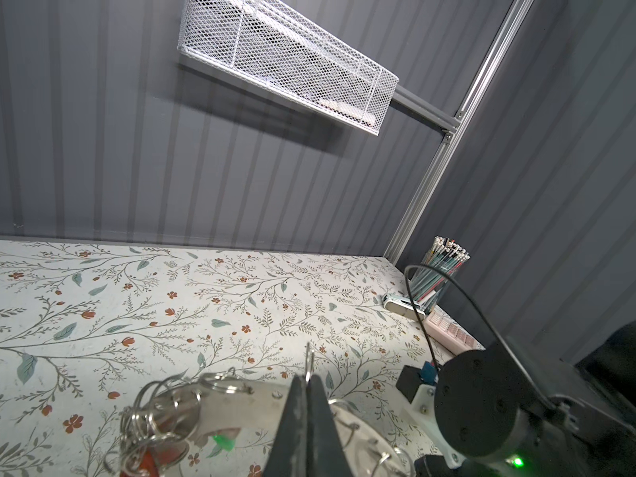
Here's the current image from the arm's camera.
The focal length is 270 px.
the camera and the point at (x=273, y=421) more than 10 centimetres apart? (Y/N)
Y
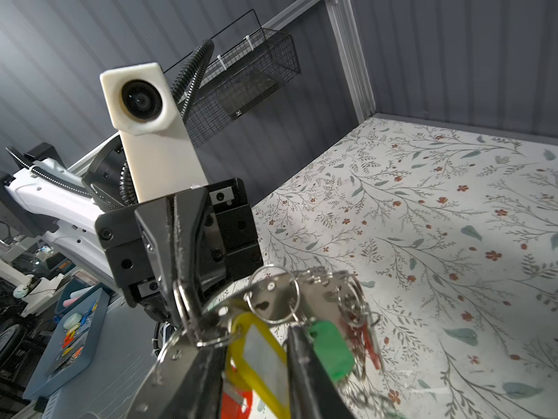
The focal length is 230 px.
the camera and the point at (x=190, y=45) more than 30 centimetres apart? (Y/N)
Y
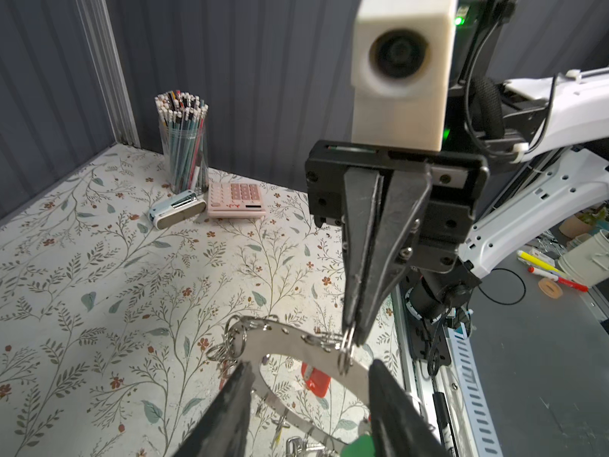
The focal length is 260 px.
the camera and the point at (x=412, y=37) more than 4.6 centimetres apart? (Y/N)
Y
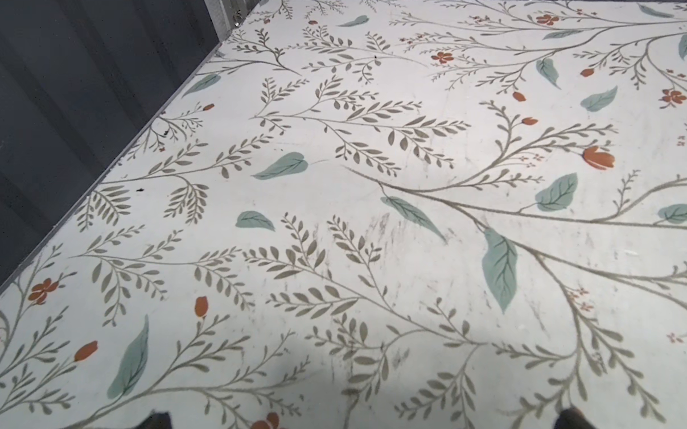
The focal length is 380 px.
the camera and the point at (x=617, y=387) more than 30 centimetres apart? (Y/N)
N
